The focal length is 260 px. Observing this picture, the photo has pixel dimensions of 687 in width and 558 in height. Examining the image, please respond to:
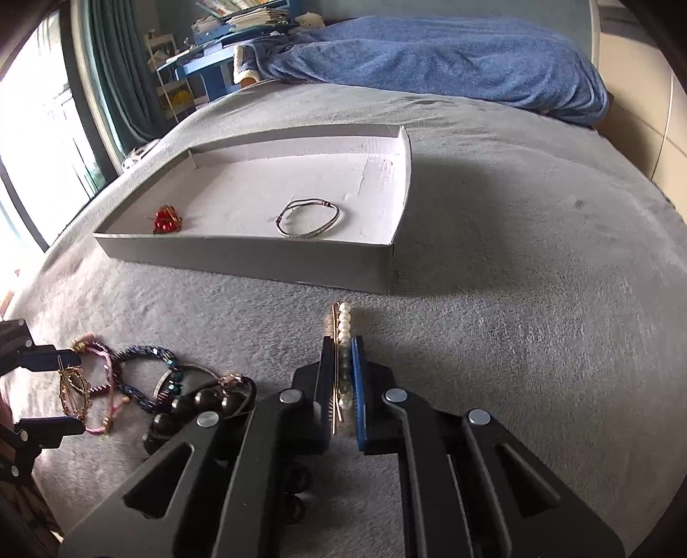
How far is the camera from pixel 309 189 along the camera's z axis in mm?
227

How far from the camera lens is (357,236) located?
0.586ft

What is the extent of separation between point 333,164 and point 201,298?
18.4 cm

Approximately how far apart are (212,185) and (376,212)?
0.20m

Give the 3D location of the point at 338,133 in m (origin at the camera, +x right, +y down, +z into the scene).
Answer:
(-0.002, -0.160, 0.254)

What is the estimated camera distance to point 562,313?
12.1 cm

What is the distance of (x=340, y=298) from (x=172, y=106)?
2313 millimetres

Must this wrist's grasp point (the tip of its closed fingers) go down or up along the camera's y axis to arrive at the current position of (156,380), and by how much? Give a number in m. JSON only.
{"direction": "down", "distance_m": 0.022}

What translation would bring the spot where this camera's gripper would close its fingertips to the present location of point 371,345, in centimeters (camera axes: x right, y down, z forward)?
(1.4, -0.5, -0.1)

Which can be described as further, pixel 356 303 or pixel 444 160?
pixel 444 160

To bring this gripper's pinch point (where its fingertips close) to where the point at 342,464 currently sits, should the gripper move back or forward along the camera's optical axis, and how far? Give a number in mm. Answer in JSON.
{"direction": "back", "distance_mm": 38}

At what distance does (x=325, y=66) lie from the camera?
709mm

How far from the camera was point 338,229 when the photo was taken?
0.607ft

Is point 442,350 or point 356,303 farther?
point 356,303

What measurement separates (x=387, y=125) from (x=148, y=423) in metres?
0.32

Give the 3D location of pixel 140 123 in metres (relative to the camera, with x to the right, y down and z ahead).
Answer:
(-1.446, -1.145, 1.241)

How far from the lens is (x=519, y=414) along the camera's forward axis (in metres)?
0.09

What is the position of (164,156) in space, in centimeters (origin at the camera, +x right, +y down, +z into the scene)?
(-35.1, -25.2, 40.0)

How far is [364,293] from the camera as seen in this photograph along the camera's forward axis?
14.9cm

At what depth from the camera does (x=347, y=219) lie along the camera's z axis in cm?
19.2

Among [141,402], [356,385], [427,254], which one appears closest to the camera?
[356,385]

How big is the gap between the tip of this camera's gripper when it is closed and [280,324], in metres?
0.04

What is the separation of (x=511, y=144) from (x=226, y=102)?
0.73m

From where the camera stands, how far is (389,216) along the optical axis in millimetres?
190

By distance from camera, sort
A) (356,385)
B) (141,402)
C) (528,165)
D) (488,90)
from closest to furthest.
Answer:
(356,385)
(141,402)
(528,165)
(488,90)

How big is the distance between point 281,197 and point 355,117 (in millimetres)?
276

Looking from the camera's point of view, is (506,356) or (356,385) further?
(506,356)
